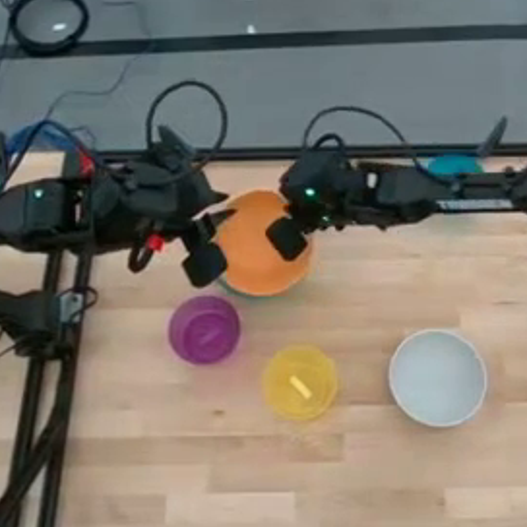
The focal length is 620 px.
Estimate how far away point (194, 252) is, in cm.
75.1
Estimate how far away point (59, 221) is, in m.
0.645
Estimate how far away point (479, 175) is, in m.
0.757
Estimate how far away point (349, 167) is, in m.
0.972
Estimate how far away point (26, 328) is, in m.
0.885
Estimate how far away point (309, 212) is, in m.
0.927
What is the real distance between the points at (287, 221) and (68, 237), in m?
0.347
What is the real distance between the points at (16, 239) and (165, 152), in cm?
21.1
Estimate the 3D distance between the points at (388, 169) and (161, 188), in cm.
30.5
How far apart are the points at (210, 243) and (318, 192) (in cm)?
16.2
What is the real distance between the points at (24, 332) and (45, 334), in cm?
2.9
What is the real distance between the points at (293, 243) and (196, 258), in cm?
20.1
